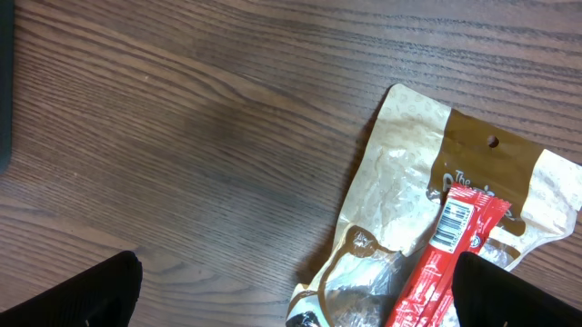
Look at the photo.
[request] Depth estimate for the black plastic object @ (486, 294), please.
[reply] ~3.1 inches.
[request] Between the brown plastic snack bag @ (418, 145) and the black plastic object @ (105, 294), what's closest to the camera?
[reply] The black plastic object.
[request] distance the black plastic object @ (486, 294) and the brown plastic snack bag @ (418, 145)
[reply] ~5.2 inches.
